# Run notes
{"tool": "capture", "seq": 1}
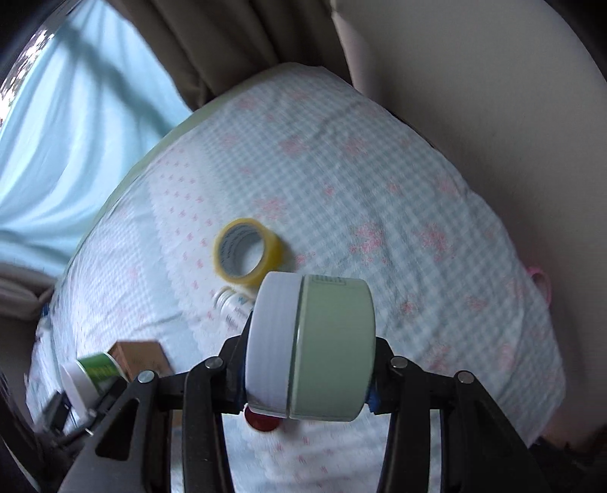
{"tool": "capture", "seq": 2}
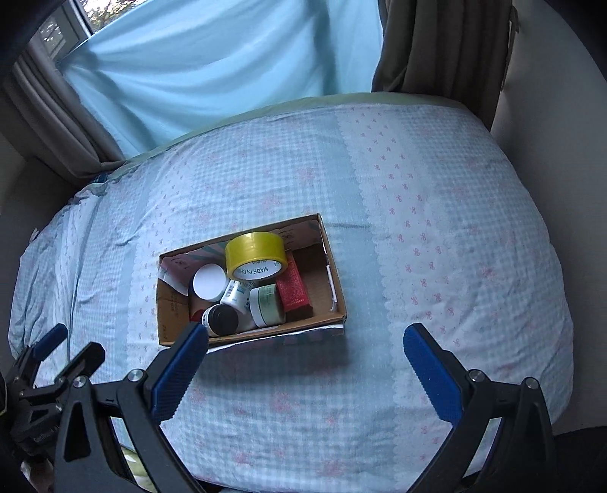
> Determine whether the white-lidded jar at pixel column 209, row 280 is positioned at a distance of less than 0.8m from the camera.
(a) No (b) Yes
b
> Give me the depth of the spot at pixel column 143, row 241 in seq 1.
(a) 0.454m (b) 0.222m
a
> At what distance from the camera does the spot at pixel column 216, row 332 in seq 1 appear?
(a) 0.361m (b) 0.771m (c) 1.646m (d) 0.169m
a
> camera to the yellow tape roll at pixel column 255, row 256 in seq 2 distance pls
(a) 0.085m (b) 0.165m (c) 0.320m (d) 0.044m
c
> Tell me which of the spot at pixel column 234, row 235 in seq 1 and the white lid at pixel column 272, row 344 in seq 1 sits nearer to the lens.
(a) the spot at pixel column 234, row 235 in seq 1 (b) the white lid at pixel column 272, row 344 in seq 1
b
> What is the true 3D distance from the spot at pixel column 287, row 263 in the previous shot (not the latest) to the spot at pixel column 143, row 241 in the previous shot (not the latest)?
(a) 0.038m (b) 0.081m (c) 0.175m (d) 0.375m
d
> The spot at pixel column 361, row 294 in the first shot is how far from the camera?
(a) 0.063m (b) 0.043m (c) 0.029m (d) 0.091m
d
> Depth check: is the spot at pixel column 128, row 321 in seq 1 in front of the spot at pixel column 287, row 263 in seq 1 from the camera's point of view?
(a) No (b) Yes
a
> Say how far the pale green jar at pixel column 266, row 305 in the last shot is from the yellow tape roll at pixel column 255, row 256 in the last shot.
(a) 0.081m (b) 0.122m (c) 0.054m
a
